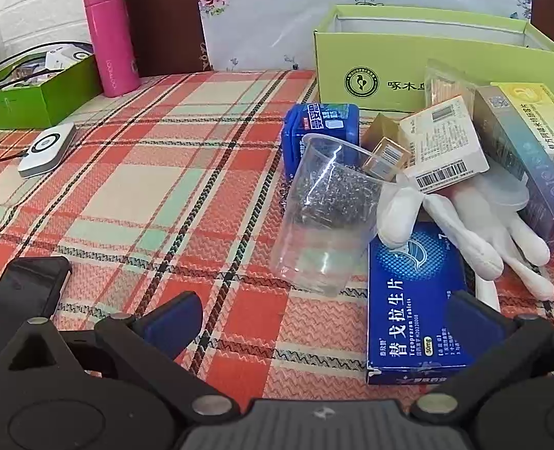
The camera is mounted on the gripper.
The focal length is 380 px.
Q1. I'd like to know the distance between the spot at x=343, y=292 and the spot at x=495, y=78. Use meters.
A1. 0.278

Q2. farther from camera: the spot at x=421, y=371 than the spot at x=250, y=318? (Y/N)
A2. N

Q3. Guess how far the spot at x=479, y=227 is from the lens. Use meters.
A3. 0.222

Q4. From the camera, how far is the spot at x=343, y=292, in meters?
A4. 0.227

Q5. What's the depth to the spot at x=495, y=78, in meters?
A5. 0.322

